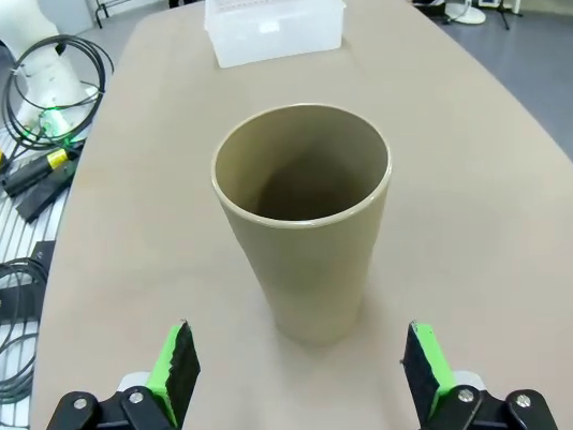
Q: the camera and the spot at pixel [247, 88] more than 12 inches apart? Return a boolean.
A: True
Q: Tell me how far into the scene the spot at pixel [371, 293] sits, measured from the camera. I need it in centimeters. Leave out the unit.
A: 30.0
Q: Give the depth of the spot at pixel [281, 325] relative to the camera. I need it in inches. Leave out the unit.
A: 10.9
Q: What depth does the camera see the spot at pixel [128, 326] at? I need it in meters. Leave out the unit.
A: 0.303
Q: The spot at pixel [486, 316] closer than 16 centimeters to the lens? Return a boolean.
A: False
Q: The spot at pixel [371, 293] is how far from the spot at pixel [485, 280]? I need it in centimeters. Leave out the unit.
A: 9.9
